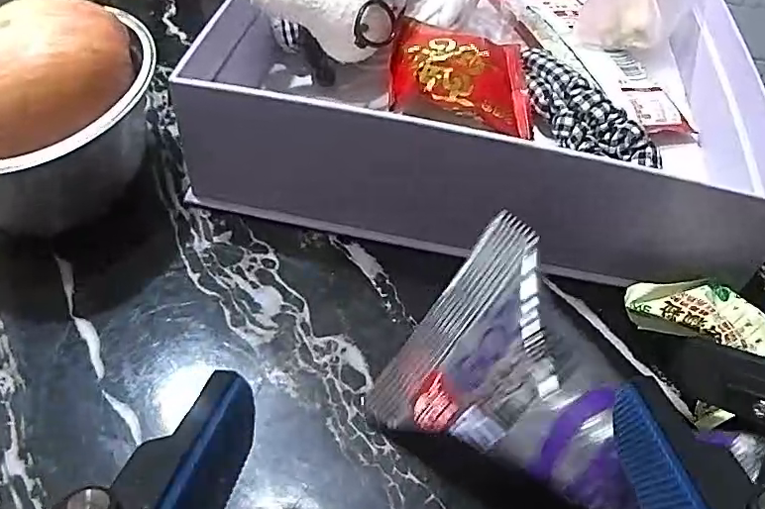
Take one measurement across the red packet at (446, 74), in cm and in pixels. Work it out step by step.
True size ≈ 5.9 cm
Opposite edges: (390, 61), (525, 92)
Size in the image = sqrt((525 - 390)^2 + (92 - 61)^2) = 139 px
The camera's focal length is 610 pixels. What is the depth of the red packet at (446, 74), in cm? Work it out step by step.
Distance = focal length * true size / size in the image = 610 * 5.9 / 139 = 25.9 cm
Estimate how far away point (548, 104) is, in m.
0.254
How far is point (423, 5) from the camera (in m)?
0.274
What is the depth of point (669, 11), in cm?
34.2
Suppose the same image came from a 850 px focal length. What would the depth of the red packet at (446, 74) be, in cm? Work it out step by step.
Distance = focal length * true size / size in the image = 850 * 5.9 / 139 = 36.1 cm
